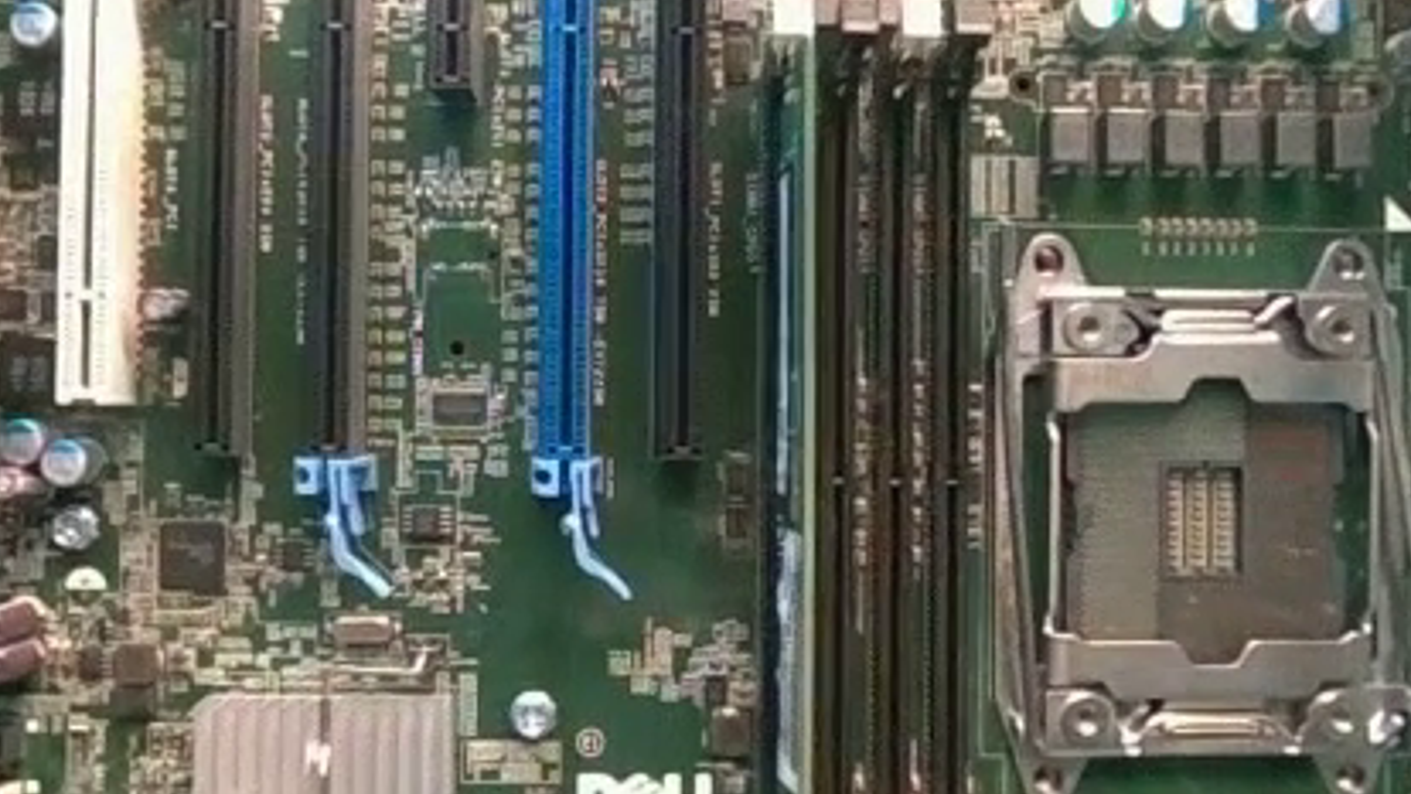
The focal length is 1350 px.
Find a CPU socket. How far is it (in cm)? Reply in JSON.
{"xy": [1197, 489], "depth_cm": 24.4}
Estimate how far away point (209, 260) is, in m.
0.233
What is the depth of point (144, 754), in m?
0.241
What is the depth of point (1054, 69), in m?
0.248
